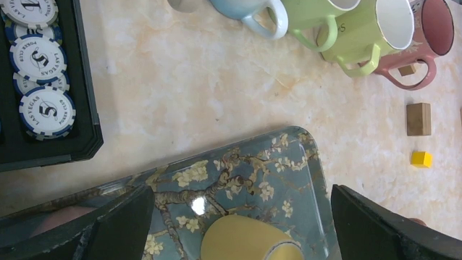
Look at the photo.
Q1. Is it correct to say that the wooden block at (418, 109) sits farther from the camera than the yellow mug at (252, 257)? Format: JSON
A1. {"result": "yes"}

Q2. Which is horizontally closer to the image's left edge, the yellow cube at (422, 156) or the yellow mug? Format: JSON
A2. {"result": "the yellow mug"}

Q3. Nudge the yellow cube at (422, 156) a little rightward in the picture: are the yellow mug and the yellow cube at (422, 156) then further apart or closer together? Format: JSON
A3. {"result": "further apart"}

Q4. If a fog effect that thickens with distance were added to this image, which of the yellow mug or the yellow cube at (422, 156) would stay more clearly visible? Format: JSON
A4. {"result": "the yellow mug"}

